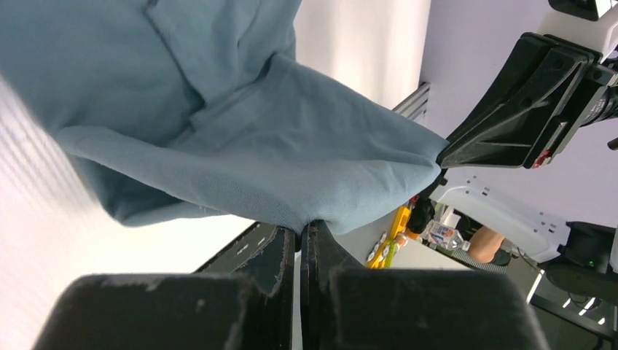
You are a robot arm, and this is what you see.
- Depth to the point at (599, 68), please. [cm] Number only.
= 22.4
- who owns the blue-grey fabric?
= Can't tell who owns it from the photo.
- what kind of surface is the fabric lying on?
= a plain white tabletop
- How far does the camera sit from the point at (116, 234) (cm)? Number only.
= 26.4
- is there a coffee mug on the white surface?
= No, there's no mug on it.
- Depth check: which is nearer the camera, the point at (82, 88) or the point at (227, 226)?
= point at (82, 88)
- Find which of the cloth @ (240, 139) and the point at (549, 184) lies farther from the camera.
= point at (549, 184)
